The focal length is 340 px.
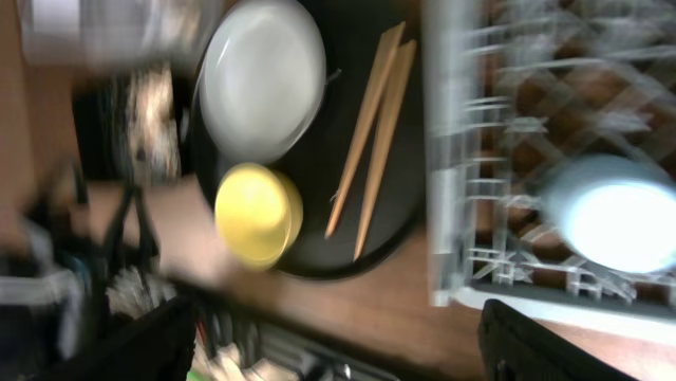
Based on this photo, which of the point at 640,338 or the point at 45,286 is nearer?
the point at 640,338

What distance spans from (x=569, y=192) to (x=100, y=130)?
720 mm

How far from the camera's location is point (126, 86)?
22.89 inches

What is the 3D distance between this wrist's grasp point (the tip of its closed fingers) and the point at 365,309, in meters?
0.344

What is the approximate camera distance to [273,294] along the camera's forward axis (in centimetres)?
48.9

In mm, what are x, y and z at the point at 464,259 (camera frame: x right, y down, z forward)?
(128, 69, 339)

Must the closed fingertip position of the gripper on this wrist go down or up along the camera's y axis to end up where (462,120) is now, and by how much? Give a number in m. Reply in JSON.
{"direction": "up", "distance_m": 0.090}

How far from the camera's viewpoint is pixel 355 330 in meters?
0.430

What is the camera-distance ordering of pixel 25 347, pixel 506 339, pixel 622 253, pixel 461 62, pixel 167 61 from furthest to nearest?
pixel 167 61 > pixel 25 347 > pixel 461 62 > pixel 622 253 > pixel 506 339

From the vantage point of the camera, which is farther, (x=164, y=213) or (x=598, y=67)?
(x=164, y=213)

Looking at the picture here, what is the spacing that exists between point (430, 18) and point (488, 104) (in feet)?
0.347

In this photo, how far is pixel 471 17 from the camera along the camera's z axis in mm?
290

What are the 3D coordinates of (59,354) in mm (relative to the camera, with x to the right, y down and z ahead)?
(-287, 171, 354)

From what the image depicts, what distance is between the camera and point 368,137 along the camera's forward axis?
38.5 centimetres

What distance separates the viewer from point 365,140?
38.6 cm

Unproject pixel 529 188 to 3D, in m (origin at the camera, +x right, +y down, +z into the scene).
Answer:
(0.177, -0.001, 0.310)

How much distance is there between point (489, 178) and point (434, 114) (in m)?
0.083

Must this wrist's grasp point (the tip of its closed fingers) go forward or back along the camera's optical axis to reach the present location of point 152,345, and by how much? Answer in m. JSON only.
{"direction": "back", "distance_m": 0.021}

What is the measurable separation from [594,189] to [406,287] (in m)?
0.226

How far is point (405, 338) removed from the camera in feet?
1.307

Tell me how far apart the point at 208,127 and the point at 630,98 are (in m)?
0.475

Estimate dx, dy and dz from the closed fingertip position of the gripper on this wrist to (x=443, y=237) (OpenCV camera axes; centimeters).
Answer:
(8.3, 0.2, 16.9)

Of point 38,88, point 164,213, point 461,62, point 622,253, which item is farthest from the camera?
point 38,88

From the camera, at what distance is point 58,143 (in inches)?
28.78

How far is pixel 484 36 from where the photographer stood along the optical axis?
0.308 m

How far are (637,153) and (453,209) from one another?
0.155m

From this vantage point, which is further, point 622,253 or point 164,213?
point 164,213
